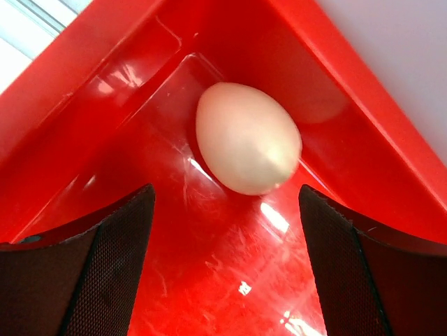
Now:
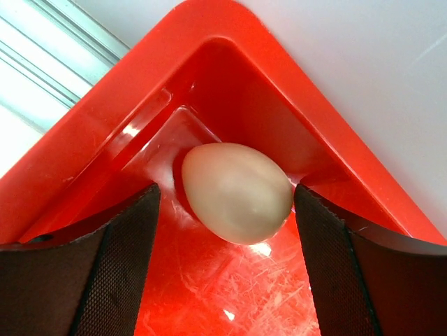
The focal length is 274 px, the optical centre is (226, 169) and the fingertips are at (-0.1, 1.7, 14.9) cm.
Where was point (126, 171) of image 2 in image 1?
[134, 121]
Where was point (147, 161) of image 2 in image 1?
[157, 109]
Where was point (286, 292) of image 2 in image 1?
[294, 248]
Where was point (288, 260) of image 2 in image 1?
[297, 217]
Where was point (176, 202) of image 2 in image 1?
[187, 153]
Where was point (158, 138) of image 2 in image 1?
[167, 86]
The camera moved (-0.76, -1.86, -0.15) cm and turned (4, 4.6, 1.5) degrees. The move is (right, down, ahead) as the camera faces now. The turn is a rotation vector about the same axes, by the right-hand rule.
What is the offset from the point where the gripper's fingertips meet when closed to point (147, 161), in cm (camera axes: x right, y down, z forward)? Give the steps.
Match in image 1: (157, 109)
Lens distortion: small
Corrected for the turn = (157, 109) rotated by (-4, -4.6, -1.5) degrees = (133, 130)
Shift in y = 130 - 161 = -31 px
Pixels from centre = 130 - 169 = -39 px
Depth = (focal length * move down - pixels from centre * move ahead) / shift = (274 * (-1.86) - (-39) * (-0.15)) / (-31) = (-509.64 - 5.85) / (-31) = -515.49 / (-31) = 16.6 cm
Right of the camera = (x - centre x) * depth / focal length = (147 - 226) * 16.6 / 274 = -4.8 cm
Down from the camera = (y - centre y) * depth / focal length = (161 - 169) * 16.6 / 274 = -0.5 cm
Offset = (right, down, depth) - fingertips = (-4.8, -0.5, 16.6) - (-0.1, 1.7, 14.9) = (-4.7, -2.2, 1.7) cm
Is that point where the fingertips would close? no
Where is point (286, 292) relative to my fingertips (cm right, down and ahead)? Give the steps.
Match in image 1: (294, 248)
Lens distortion: small
Corrected for the turn = (294, 248) rotated by (-4, -4.6, -1.5) degrees = (275, 266)
Shift in y = 266 - 292 = -26 px
Pixels from centre = 266 - 169 = 97 px
Depth = (focal length * move down - pixels from centre * move ahead) / shift = (274 * (-1.86) - 97 * (-0.15)) / (-26) = (-509.64 - (-14.55)) / (-26) = -495.09 / (-26) = 19.0 cm
Right of the camera = (x - centre x) * depth / focal length = (286 - 226) * 19.0 / 274 = 4.2 cm
Down from the camera = (y - centre y) * depth / focal length = (292 - 169) * 19.0 / 274 = 8.5 cm
Offset = (right, down, depth) - fingertips = (4.2, 8.5, 19.0) - (-0.1, 1.7, 14.9) = (4.3, 6.8, 4.1) cm
Is that point where the fingertips would close? no
